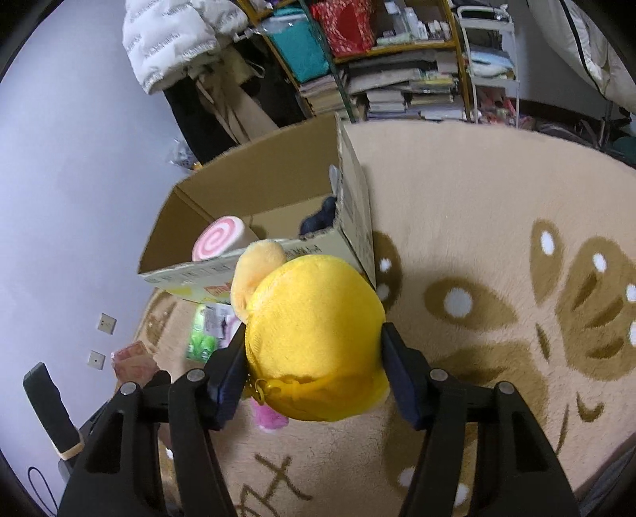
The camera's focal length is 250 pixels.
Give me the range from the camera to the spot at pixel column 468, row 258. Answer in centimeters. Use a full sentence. The camera sees the spot at pixel column 468, row 258 at a depth of 20.1 cm.
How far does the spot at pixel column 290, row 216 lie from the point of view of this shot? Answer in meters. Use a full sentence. Measured from the camera, the spot at pixel column 290, row 216 is 0.314 m away.
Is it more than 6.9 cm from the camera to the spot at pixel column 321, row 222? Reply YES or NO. YES.
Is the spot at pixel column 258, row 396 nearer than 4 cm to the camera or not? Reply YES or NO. NO.
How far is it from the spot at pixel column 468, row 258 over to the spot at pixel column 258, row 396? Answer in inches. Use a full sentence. The actual distance between the spot at pixel column 468, row 258 and the spot at pixel column 258, row 396 is close to 8.3 in.
